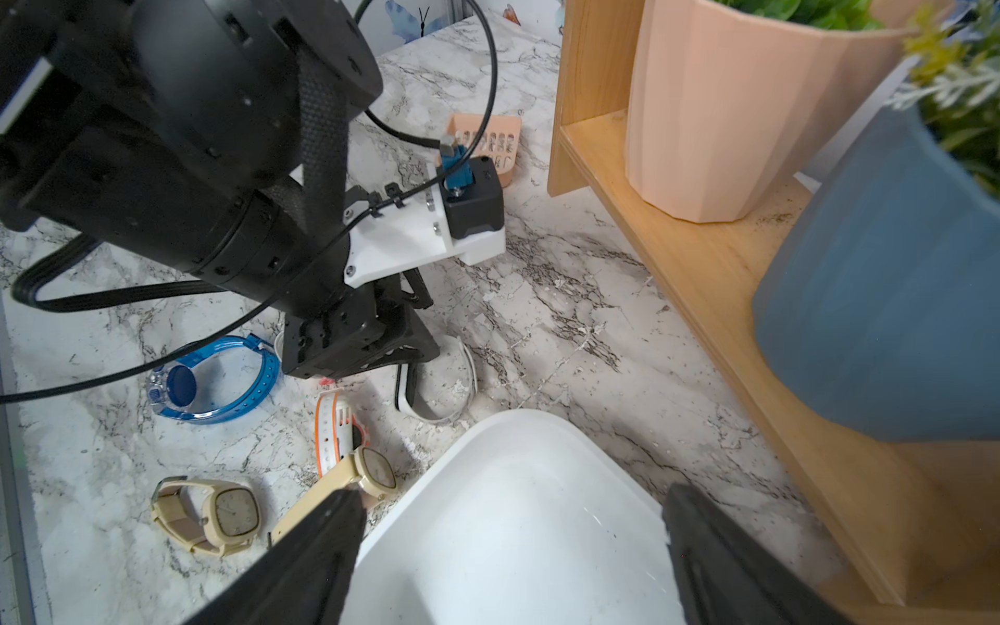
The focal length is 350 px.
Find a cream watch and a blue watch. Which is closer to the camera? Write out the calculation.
Cream watch: at (220, 535), depth ≈ 20.6 cm
Blue watch: at (172, 389), depth ≈ 25.4 cm
Depths: 20.6 < 25.4
Answer: cream watch
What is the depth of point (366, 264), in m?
0.17
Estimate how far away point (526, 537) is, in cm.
22.5
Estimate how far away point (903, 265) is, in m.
0.12
